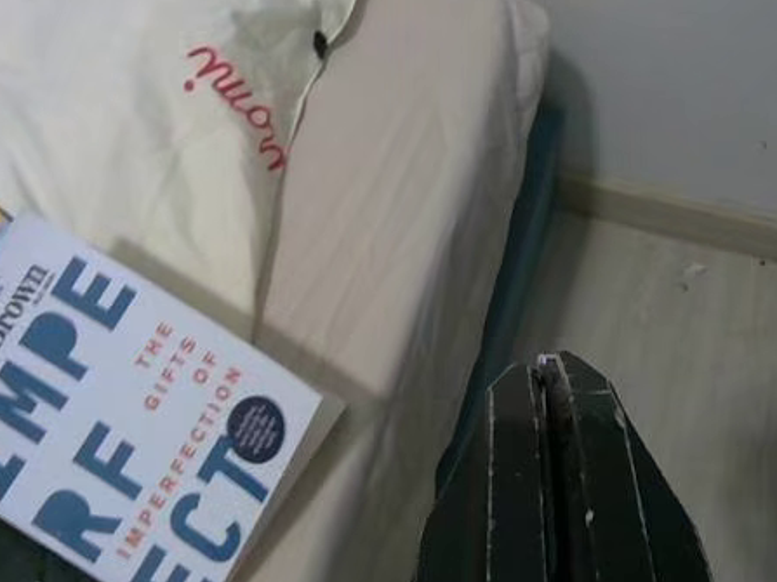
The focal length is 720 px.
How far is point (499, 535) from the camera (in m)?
0.071
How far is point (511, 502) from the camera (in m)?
0.074
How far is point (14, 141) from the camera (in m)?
0.443
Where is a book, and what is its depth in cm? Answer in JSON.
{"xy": [99, 414], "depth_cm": 37.3}
